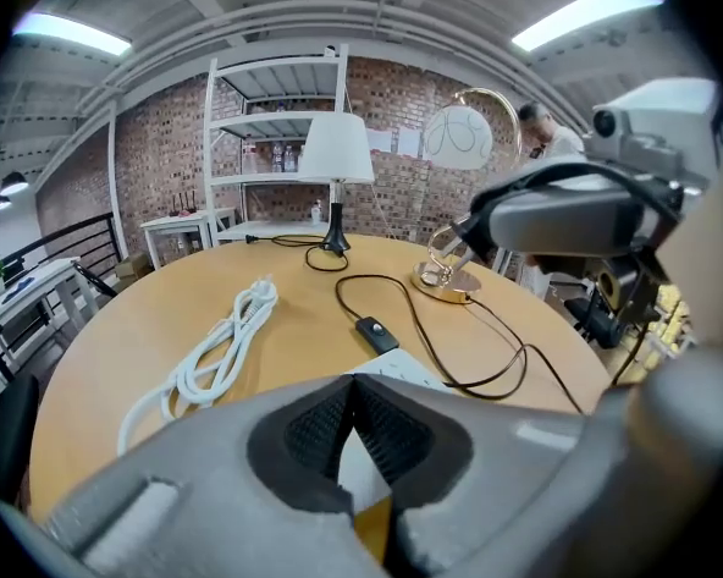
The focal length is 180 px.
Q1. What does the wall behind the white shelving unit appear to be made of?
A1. Brick

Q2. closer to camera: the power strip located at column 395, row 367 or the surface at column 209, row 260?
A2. The power strip located at column 395, row 367.

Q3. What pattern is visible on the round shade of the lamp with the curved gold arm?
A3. Dark, curving lines

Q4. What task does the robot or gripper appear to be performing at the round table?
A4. Handling lamps and power cords

